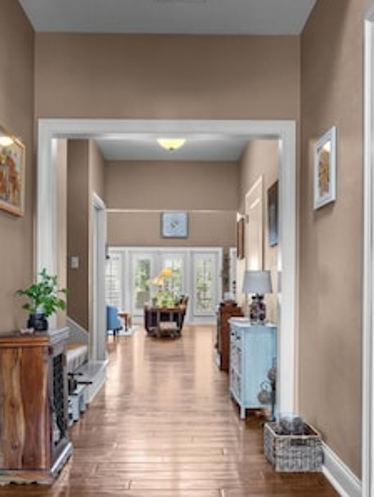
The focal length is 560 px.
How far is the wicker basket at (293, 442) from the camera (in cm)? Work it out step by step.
Edges: (263, 445), (323, 445)
Actual span: about 34.7 cm
Span in the image = 323 - 263 = 60 px
Distance from the camera = focal length * actual span / span in the image = 560 * 34.7 / 60 = 323.9 cm
